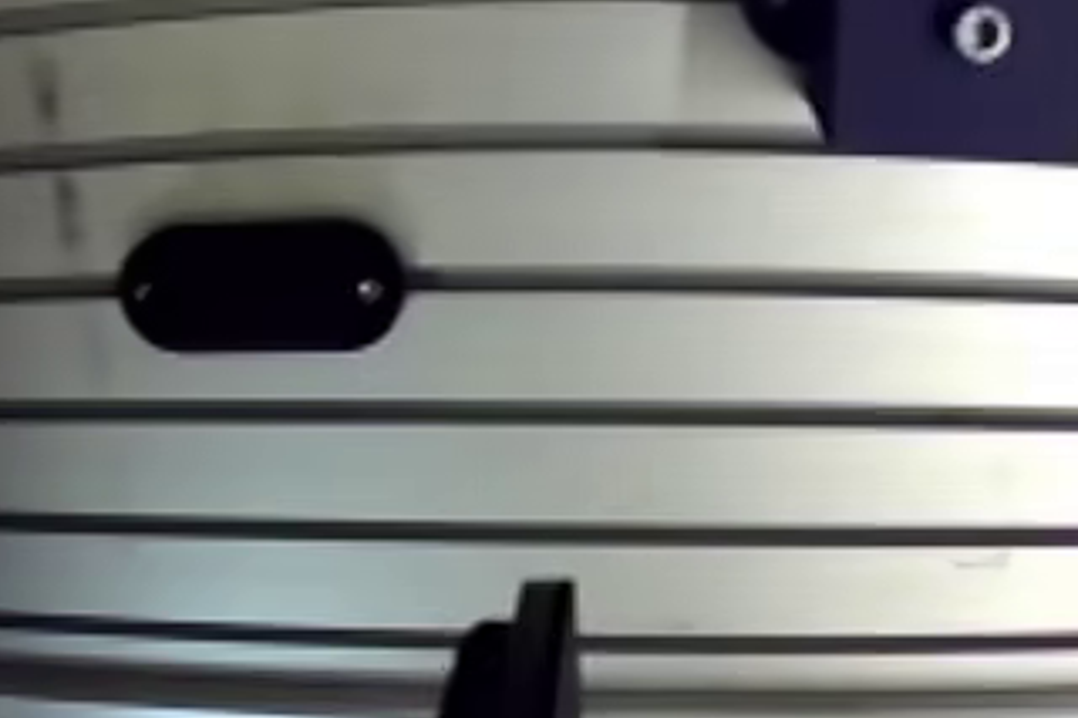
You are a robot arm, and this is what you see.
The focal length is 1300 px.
I want the one farther from the camera, the oval black fixture or the dark block. Format: JSON
Answer:
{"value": "oval black fixture"}
Estimate depth: the slotted table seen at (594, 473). Answer in centimeters. Format: JSON
Answer:
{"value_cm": 47.2}
Determine the physical width of the oval black fixture. Answer in centimeters. Format: JSON
Answer:
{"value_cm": 4.5}
